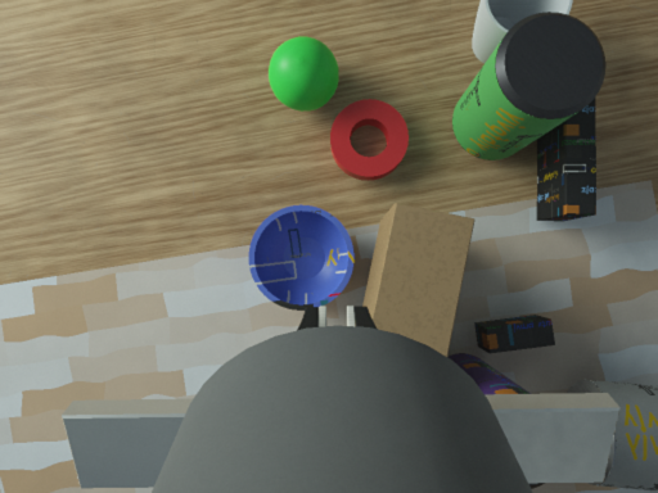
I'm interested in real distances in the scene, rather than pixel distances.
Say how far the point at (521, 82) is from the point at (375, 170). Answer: 134 millimeters.
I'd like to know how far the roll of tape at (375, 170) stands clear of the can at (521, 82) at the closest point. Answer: 40 millimeters.
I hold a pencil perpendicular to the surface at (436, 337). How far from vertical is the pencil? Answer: 0°.
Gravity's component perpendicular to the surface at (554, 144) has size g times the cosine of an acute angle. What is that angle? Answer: 90°.
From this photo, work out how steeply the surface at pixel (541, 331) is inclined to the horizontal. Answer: 0°.
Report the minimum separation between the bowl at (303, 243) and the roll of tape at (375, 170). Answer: 40 millimeters.
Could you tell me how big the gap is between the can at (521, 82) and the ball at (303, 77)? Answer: 99 millimeters.
